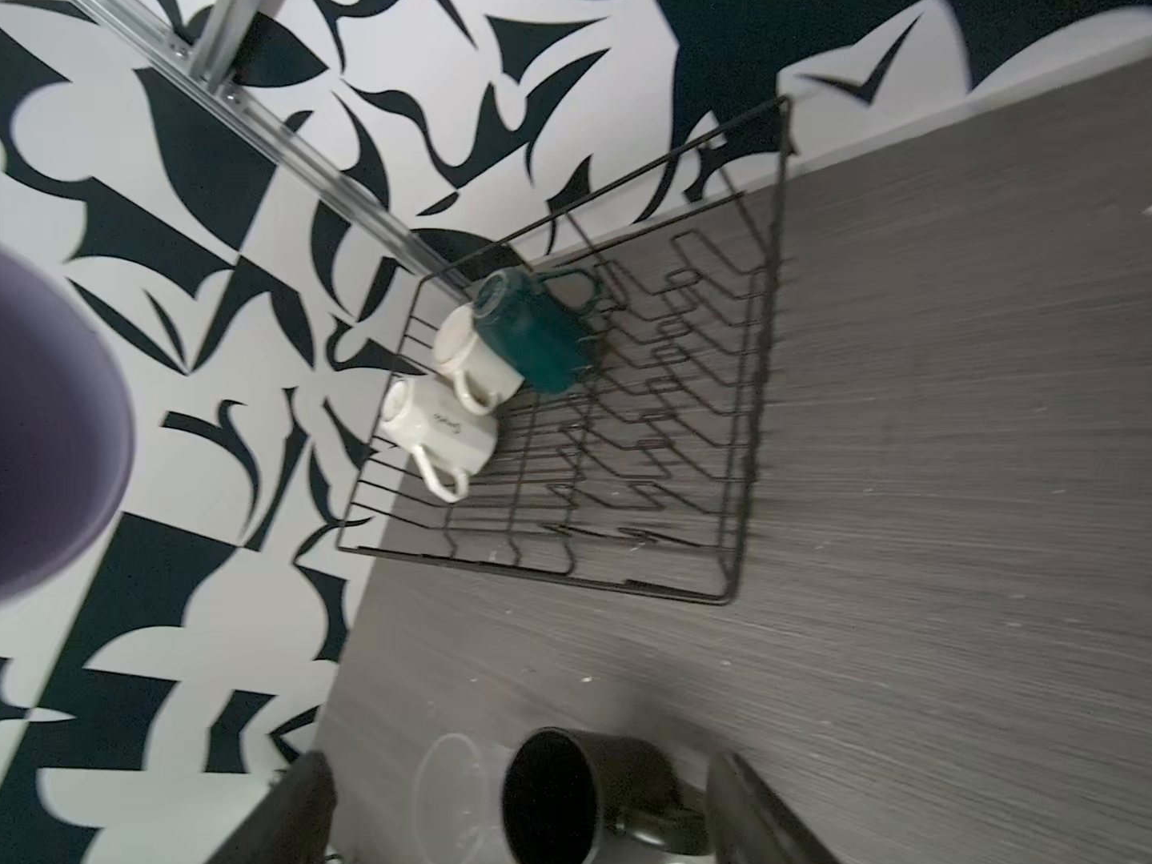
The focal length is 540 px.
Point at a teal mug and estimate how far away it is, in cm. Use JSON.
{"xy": [533, 342], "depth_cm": 49.8}
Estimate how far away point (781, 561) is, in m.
0.377
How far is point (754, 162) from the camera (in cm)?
52.7
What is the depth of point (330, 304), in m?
0.754
